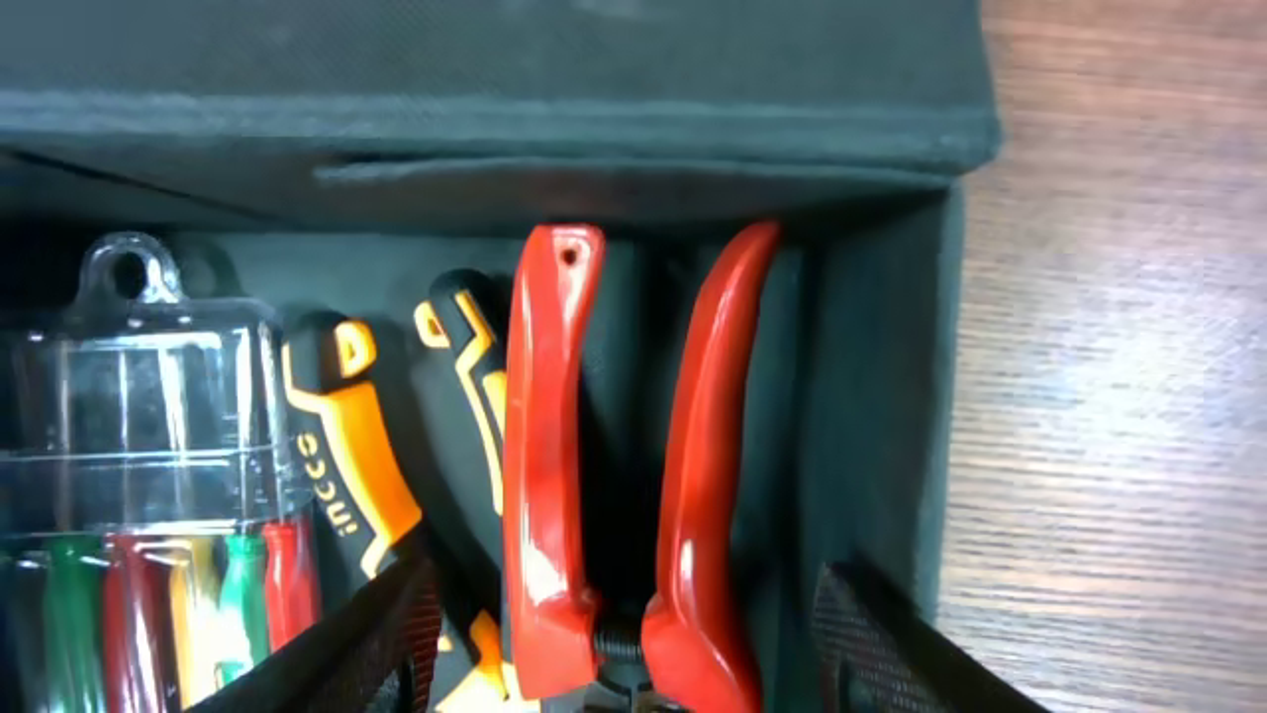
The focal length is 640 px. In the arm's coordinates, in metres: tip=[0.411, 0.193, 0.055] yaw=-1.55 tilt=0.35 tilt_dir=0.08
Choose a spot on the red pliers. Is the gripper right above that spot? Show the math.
Red pliers: pixel (697, 656)
Spot straight below the gripper: (631, 510)
Gap right in the image ≈ 0.012 m
Gap up in the image ≈ -0.017 m
Image right, in the arm's axes = (cos(yaw), sin(yaw)) = (cos(-1.55), sin(-1.55)) = (0.021, -1.000)
Image up, in the arm's axes = (-sin(yaw), cos(yaw)) = (1.000, 0.021)
Move = gap right × image right + gap up × image up = 0.012 × (0.021, -1.000) + (-0.017) × (1.000, 0.021) = (-0.017, -0.012) m
New position = tip + move = (0.411, 0.193) + (-0.017, -0.012) = (0.394, 0.181) m
Length of the move = √((-0.017)² + (-0.012)²) = 0.021 m
Lined up (within 0.02 m)? 0.021 ≥ 0.02, so no
